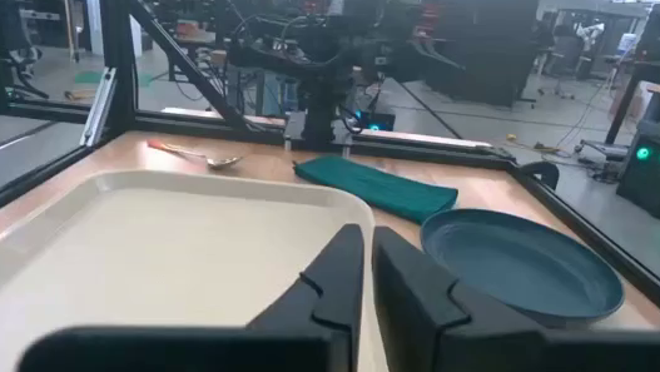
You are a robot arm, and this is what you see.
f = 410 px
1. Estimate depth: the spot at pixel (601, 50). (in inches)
Approximately 170.0 in.
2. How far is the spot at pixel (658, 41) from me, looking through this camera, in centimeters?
Somewhere near 361.9 cm.
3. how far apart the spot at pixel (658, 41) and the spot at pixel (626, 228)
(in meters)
roughly 1.882 m
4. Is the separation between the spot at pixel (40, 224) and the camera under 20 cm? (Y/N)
N.
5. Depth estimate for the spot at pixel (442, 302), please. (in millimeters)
67 mm, roughly.
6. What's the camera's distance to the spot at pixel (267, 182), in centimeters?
The camera is 55.3 cm from the spot at pixel (267, 182).
